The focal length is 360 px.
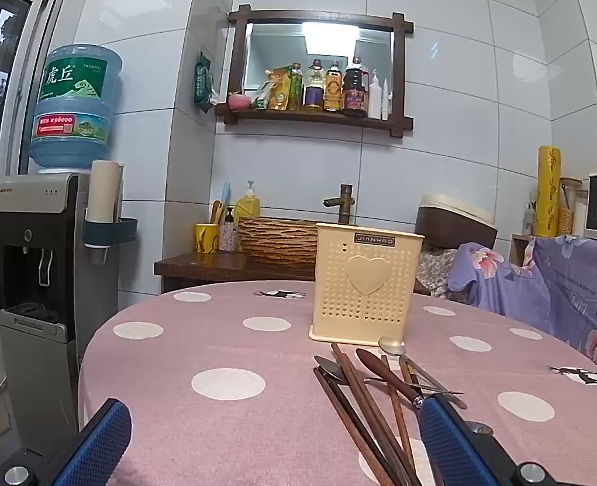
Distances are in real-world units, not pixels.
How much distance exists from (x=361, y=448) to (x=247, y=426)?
90 millimetres

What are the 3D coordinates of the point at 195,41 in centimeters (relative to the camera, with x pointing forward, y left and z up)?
(107.6, 34.1, 71.8)

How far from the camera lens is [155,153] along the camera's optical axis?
103.2 cm

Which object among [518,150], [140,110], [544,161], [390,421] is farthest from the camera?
[518,150]

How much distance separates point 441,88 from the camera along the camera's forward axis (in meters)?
1.32

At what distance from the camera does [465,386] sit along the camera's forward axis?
1.129ft

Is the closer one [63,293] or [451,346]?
[451,346]

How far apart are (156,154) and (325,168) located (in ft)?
2.12

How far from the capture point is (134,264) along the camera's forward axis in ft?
3.48

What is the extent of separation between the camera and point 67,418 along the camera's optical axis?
80.9 centimetres

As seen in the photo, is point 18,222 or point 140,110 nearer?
point 18,222

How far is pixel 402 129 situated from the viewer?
4.310 ft

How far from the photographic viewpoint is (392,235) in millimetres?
446

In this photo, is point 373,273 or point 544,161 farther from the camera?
point 544,161

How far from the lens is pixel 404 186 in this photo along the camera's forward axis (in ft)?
4.49

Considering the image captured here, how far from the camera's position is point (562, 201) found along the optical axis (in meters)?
1.11

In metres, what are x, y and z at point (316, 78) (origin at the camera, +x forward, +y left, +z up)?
(1.299, -0.077, 0.644)

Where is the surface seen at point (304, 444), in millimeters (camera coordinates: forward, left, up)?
(231, -6, -145)

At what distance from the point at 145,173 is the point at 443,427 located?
1.12 m

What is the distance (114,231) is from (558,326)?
4.357 ft

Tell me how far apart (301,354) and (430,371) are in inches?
6.20

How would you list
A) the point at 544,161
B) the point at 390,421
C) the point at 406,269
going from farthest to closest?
the point at 544,161 → the point at 406,269 → the point at 390,421

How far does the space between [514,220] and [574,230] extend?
1.083ft
